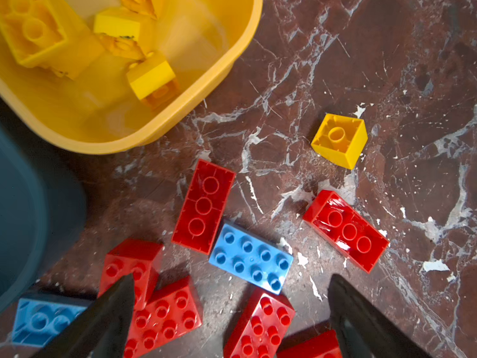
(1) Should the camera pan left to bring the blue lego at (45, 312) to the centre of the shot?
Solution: Yes
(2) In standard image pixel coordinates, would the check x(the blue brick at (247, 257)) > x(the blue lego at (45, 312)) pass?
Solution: Yes
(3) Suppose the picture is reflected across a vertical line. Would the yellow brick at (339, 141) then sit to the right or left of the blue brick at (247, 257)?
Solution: Left
